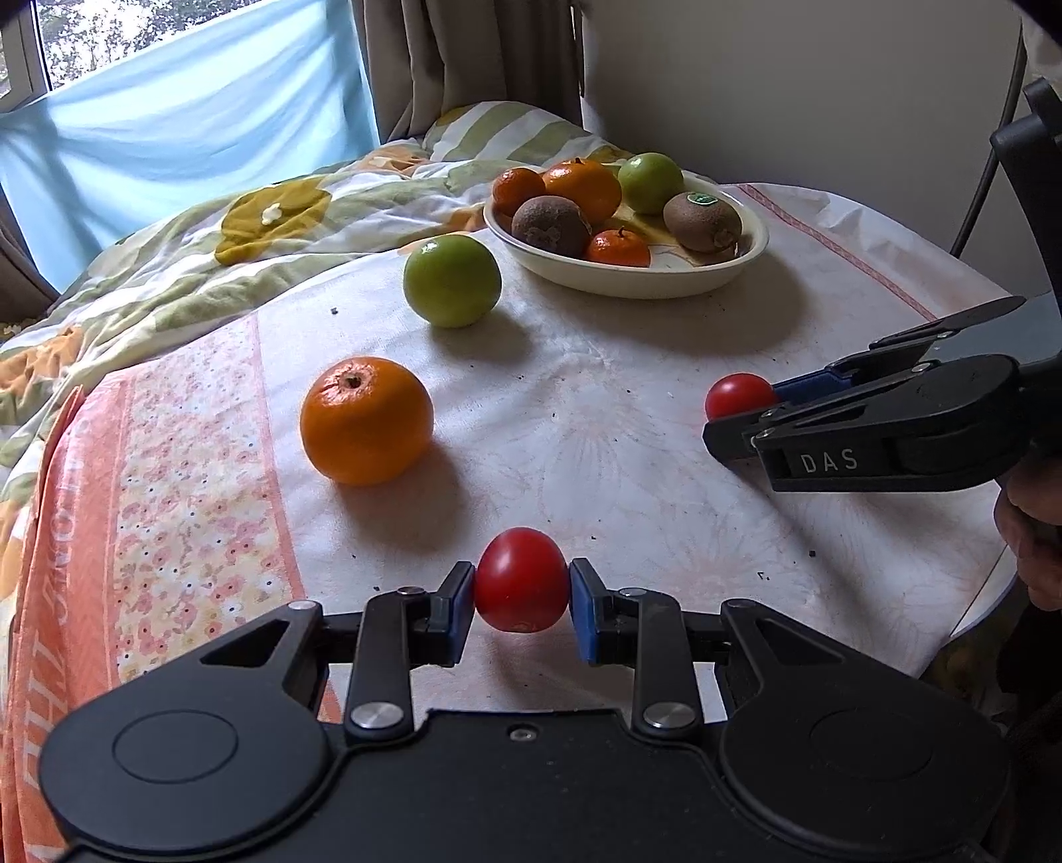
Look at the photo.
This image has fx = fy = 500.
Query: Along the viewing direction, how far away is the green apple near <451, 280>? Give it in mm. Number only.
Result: 255
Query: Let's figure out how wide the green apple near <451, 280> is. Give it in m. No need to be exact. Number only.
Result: 0.05
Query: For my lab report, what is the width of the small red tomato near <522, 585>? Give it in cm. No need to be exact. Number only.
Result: 3
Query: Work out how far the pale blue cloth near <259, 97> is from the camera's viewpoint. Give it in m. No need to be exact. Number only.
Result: 0.99
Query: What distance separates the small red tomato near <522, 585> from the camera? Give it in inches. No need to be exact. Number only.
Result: 5
